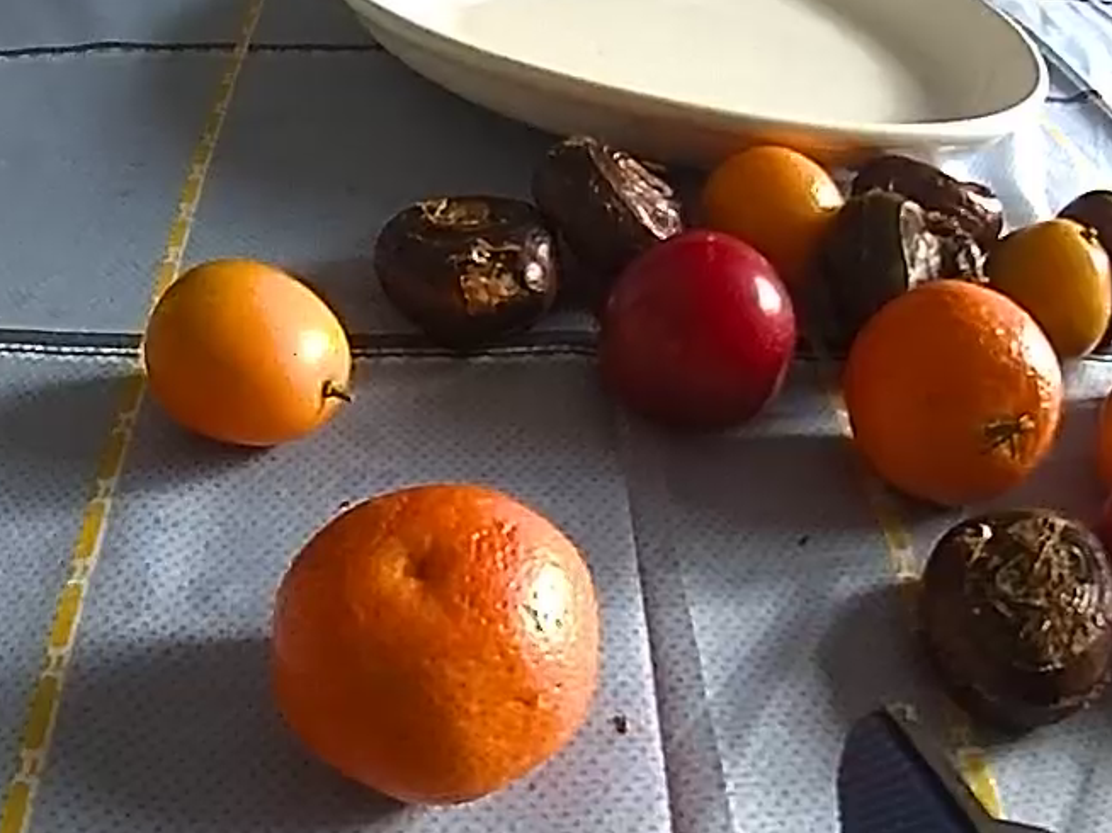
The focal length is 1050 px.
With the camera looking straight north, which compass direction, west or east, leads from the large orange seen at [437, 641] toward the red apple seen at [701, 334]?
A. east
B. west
A.
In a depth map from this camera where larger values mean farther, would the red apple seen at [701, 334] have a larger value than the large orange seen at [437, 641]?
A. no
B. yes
B.
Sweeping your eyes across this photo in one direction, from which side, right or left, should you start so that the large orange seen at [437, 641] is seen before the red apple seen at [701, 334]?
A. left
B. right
A.
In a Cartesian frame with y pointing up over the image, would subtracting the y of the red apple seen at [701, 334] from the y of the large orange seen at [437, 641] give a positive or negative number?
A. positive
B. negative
B.
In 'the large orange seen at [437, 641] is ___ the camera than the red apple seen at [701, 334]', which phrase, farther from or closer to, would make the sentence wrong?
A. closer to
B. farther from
B.
